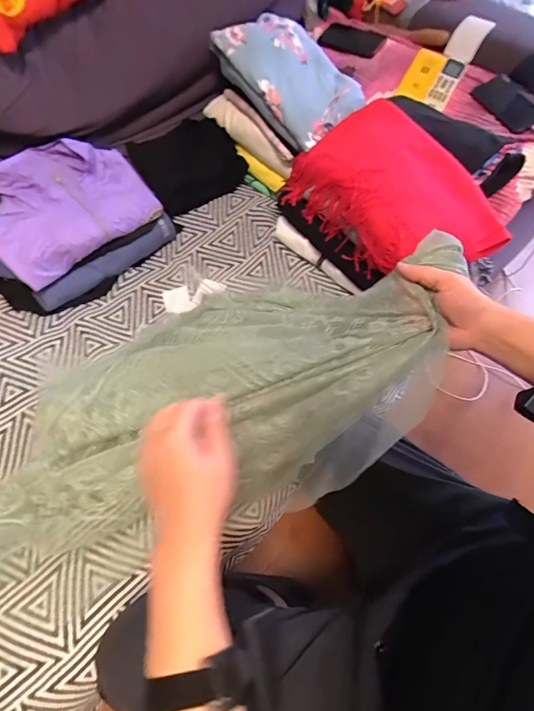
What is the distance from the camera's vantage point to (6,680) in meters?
0.51

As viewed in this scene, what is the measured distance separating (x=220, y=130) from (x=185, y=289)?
38.3cm

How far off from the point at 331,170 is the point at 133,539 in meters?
0.68

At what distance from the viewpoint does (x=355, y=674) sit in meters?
0.42

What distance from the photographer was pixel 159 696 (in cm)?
29.4

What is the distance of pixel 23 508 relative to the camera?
0.51 meters

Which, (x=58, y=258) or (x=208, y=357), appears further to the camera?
(x=58, y=258)

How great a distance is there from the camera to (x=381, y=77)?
91.5 centimetres

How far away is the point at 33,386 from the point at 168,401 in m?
0.28

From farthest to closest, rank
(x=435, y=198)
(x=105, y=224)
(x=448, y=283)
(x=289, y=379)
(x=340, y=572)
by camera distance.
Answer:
(x=340, y=572), (x=105, y=224), (x=435, y=198), (x=289, y=379), (x=448, y=283)

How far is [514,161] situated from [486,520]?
2.237 ft

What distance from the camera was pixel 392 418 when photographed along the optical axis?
1163 mm

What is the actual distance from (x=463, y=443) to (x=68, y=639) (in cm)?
102.3

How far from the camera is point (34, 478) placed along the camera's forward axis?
21.17 inches

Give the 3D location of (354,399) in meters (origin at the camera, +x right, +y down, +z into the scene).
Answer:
(0.104, 0.053, 0.474)

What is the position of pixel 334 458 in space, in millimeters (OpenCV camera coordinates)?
(92, 141, 544)

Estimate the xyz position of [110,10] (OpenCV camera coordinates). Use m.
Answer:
(-0.288, -0.636, 0.735)

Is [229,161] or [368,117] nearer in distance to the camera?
[368,117]

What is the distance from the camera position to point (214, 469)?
14.23 inches

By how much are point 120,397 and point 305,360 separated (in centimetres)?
26.5

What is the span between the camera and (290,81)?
0.73 m

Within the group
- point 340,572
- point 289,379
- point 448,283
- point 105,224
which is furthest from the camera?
point 340,572

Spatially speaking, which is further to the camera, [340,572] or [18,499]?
[340,572]
